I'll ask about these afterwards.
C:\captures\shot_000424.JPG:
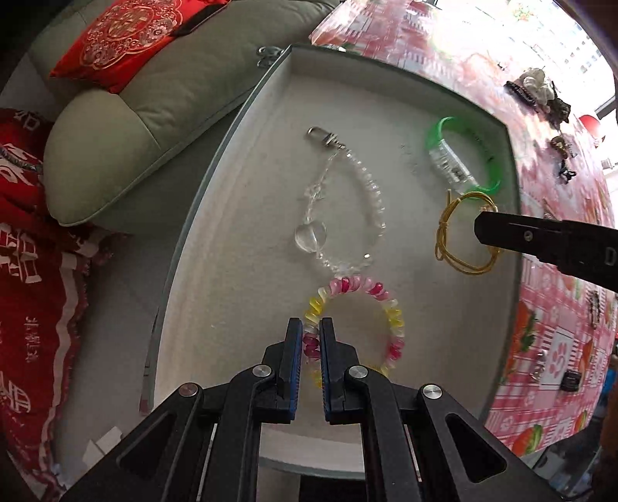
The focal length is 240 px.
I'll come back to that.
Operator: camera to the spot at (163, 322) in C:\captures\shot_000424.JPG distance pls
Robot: 10 cm
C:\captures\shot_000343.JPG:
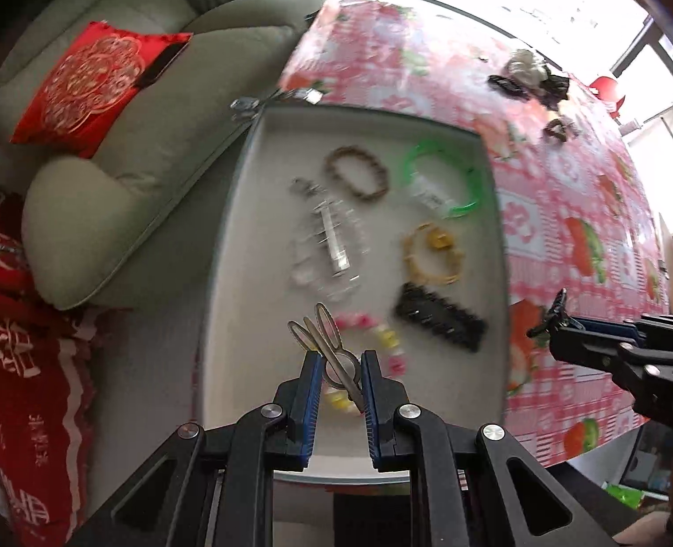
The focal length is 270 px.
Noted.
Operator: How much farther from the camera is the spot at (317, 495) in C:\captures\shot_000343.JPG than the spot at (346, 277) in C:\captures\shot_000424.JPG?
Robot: 48 cm
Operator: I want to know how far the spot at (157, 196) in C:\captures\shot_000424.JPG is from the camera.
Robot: 40 cm
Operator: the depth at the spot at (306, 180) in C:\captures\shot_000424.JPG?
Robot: 15 cm
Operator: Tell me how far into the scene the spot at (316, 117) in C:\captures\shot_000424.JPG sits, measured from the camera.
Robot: 16 cm
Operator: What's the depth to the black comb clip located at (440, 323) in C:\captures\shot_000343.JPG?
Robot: 19 cm
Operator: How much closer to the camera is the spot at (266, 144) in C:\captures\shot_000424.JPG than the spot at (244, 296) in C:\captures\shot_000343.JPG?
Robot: 4 cm
